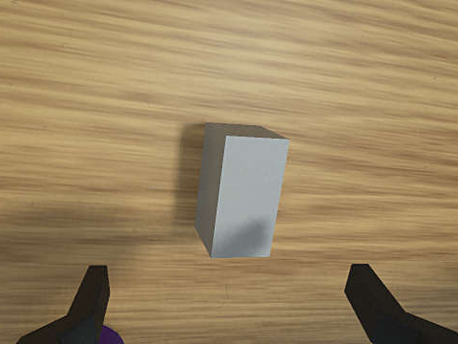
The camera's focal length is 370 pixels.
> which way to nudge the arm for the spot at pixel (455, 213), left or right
My answer: right.
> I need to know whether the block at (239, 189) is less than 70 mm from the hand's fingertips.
Yes.
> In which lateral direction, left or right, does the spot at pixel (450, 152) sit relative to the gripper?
Right, no doubt.
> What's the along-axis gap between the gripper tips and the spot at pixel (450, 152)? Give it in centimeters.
Estimated 11.1 cm.
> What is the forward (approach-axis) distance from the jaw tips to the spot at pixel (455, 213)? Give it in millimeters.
It's 107 mm.
